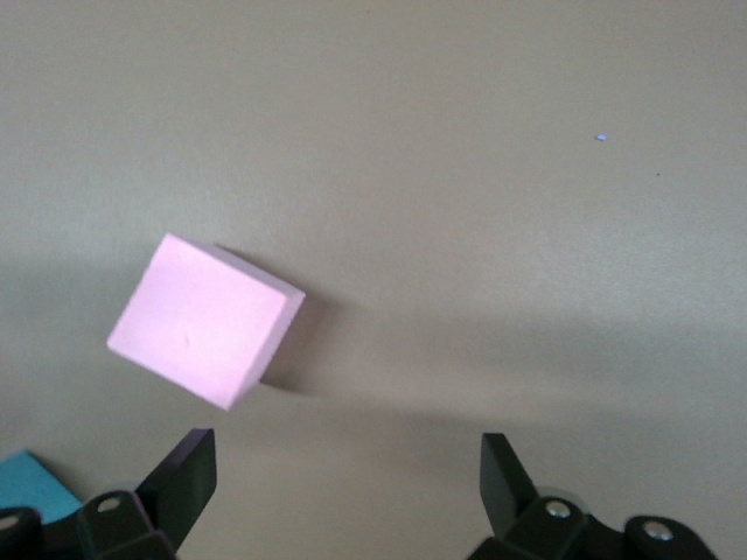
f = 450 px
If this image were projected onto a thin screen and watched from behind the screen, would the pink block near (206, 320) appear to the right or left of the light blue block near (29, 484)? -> Left
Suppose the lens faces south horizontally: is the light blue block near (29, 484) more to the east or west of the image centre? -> East
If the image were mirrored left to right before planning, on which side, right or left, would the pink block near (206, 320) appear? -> Right
